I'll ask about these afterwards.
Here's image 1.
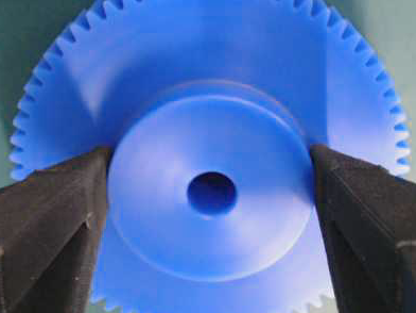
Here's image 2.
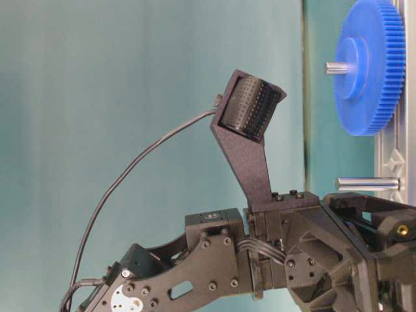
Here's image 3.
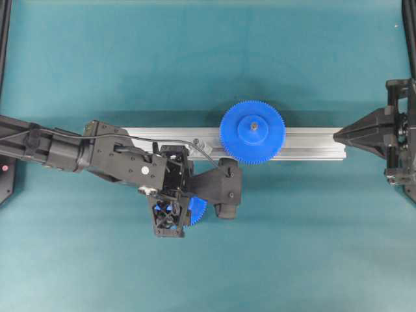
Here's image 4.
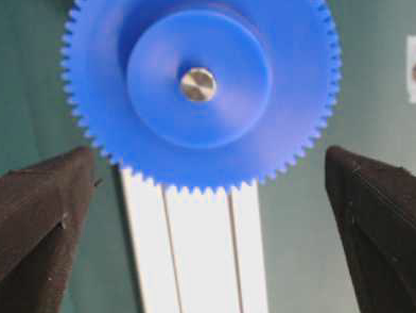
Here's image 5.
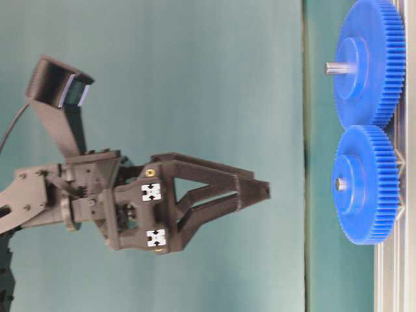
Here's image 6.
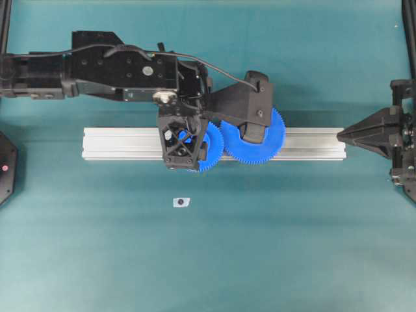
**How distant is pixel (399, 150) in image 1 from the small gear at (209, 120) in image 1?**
4.9 cm

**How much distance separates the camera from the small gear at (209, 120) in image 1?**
15.2 cm

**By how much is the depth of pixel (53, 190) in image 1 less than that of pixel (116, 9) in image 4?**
7.9 cm

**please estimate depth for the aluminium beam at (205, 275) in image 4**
34.1 cm

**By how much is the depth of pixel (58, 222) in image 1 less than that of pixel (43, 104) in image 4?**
19.7 cm

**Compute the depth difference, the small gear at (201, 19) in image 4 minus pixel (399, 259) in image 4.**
8.4 cm

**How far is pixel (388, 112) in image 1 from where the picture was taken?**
16.2 cm

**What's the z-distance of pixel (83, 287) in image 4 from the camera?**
37.0 cm

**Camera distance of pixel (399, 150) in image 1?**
16.6 cm

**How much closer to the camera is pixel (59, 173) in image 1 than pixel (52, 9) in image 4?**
16.3 cm

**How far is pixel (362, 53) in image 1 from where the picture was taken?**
15.7 cm

